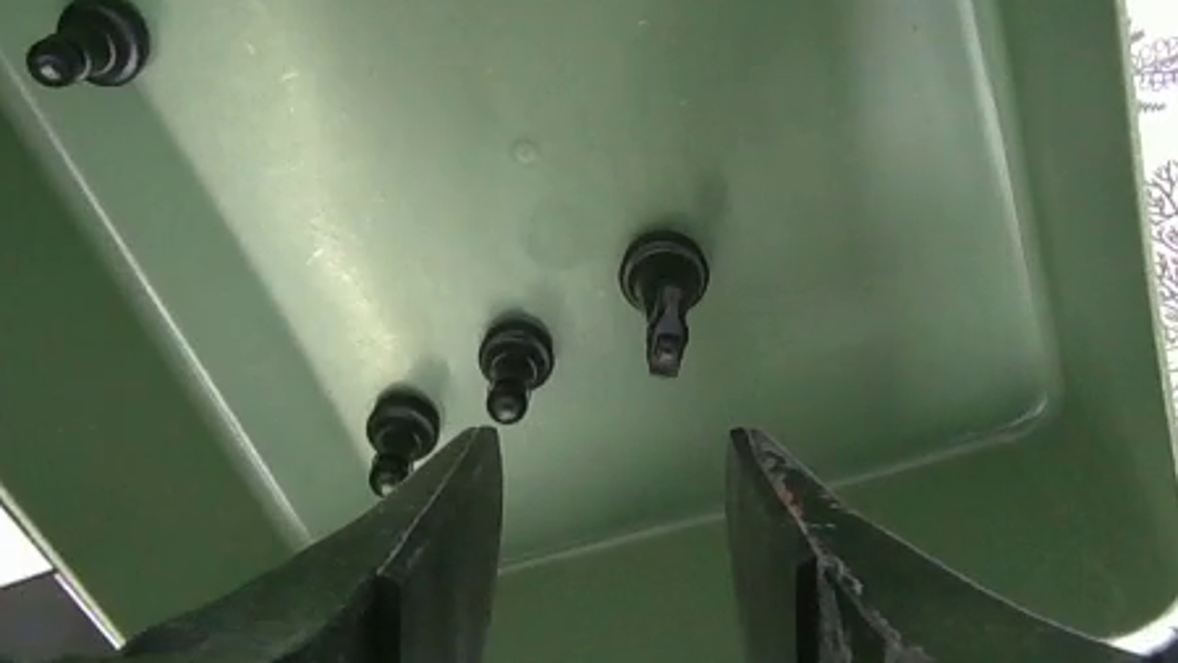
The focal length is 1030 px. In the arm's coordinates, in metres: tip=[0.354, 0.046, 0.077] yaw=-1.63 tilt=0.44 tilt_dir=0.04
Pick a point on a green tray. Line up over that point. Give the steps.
Green tray: pixel (773, 1)
Going straight down, the gripper lands at: (622, 295)
Error right in the image ≈ 0.027 m
Error up in the image ≈ 0.057 m
Image right, in the arm's axes = (cos(yaw), sin(yaw)) = (cos(-1.63), sin(-1.63)) = (-0.059, -0.998)
Image up, in the arm's axes = (-sin(yaw), cos(yaw)) = (0.998, -0.059)
Move = error right × image right + error up × image up = 0.027 × (-0.059, -0.998) + 0.057 × (0.998, -0.059) = (0.055, -0.030) m
Target = tip + move = (0.354, 0.046) + (0.055, -0.030) = (0.409, 0.016) m
Distance to move = √(0.055² + (-0.030)²) = 0.063 m
Lined up already (within 0.02 m)? 0.063 ≥ 0.02, so no
